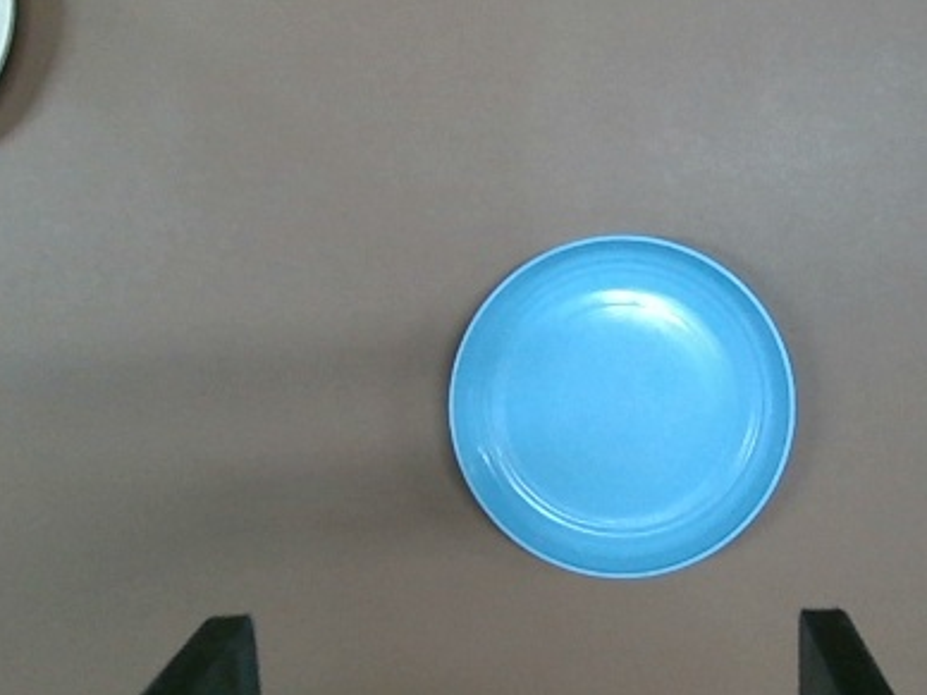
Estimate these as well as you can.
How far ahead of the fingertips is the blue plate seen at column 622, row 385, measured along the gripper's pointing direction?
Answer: 0.378 m or so.
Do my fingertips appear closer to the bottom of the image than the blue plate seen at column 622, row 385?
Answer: Yes.
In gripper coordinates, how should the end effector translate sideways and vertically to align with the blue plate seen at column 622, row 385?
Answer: Aligning the claw with the blue plate seen at column 622, row 385 in the tool frame takes 0.032 m to the right and 0.041 m down.
